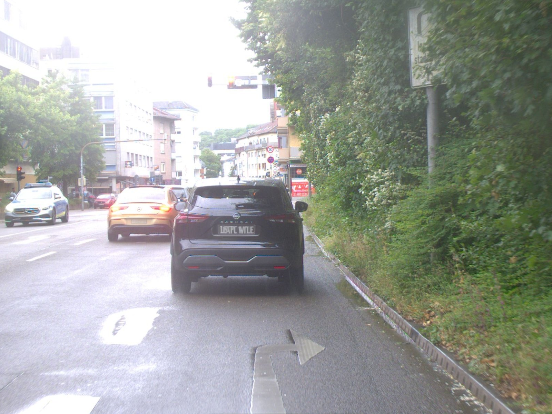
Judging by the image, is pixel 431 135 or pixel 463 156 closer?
pixel 463 156

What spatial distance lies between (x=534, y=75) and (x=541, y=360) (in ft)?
5.75

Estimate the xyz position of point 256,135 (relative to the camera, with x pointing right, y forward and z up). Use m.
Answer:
(-0.25, 15.18, 0.91)

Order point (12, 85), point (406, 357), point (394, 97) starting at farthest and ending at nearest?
point (12, 85) → point (394, 97) → point (406, 357)

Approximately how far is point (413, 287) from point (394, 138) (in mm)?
2031

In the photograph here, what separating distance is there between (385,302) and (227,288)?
2.08m

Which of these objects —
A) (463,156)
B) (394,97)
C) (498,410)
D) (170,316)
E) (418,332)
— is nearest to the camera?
(498,410)

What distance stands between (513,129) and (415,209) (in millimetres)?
4076

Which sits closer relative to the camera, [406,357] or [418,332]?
[406,357]

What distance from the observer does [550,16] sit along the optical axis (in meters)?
6.84

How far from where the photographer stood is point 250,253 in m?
15.2

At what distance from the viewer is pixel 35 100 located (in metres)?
60.0

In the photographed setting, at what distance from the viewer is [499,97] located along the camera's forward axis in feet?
24.7

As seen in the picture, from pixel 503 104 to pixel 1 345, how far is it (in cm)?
575

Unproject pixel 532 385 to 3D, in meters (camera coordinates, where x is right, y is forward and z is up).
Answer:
(1.65, 7.58, -1.14)

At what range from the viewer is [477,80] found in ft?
28.3

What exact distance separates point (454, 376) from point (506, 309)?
0.68 meters

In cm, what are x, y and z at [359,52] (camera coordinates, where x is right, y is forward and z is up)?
(120, 1693, 219)

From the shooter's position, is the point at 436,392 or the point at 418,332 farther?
the point at 418,332

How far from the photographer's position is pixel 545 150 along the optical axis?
901 centimetres

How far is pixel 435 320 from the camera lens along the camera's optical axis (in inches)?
465

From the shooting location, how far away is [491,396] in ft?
26.4

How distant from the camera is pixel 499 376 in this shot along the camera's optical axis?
8420 mm
